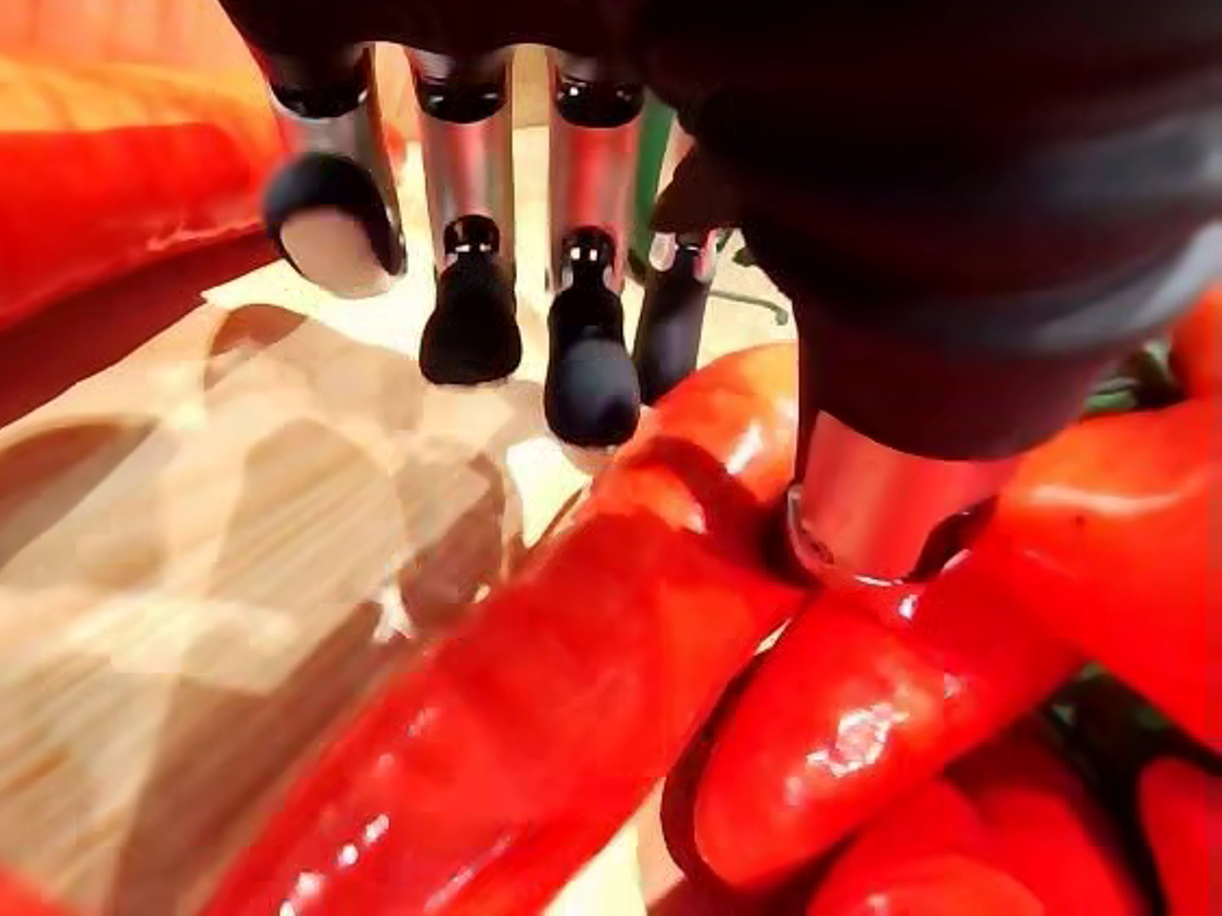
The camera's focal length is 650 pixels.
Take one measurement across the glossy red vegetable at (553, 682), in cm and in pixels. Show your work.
Actual span: about 4.1 cm
Opposite edges: (479, 609), (654, 781)
Span in the image = sqrt((654 - 479)^2 + (781 - 609)^2) = 245 px
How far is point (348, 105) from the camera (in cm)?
10.2
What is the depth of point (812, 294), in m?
0.068
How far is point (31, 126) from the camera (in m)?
0.152
